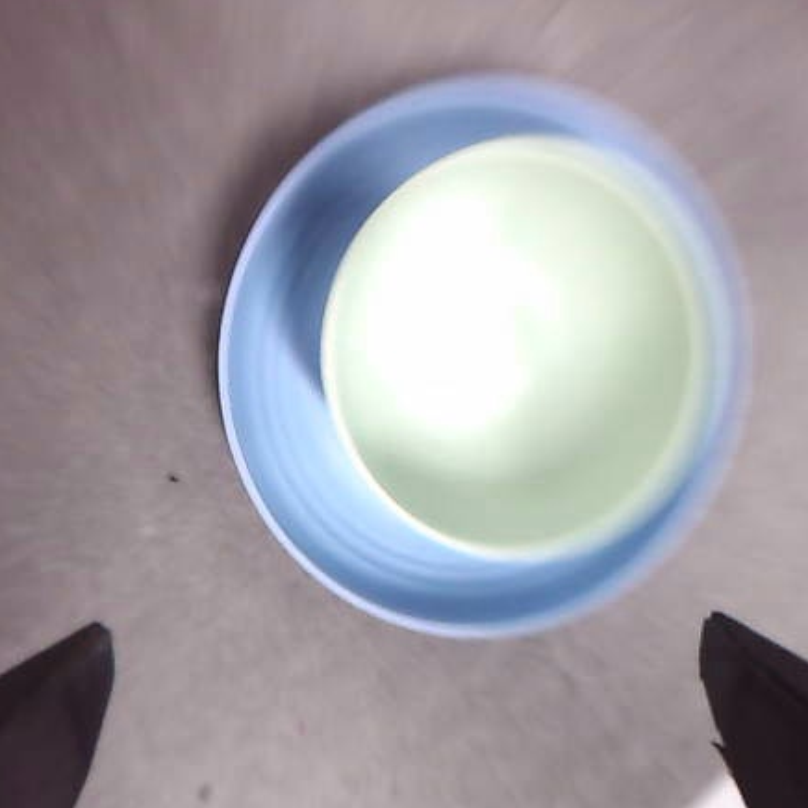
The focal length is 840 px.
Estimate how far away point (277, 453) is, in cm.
31.1
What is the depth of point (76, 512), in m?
0.306
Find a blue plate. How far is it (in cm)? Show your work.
Pixel: (349, 540)
Opposite edges: (289, 550), (677, 162)
Apparent span = √((677 − 289)² + (550 − 162)²) = 549 px
True span ≈ 22.2 cm
Distance from the camera = focal length × true span / apparent span = 840 × 22.2 / 549 = 34.0 cm
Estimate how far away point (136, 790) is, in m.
0.320
